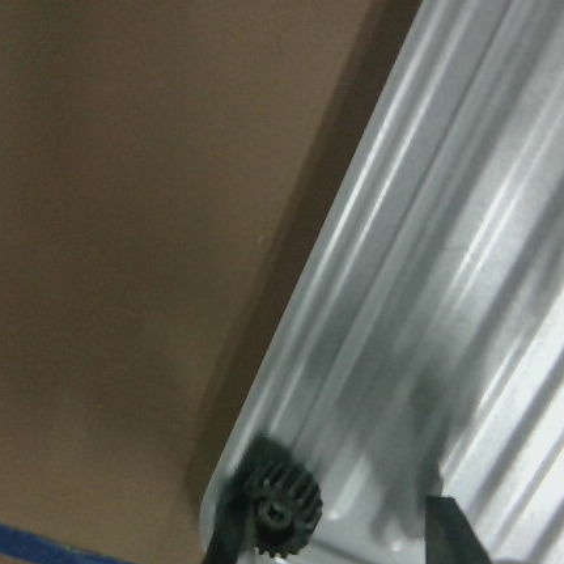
the small black bearing gear at column 284, row 491 how wide
Reply in plain English. I'd estimate 1.7 cm.
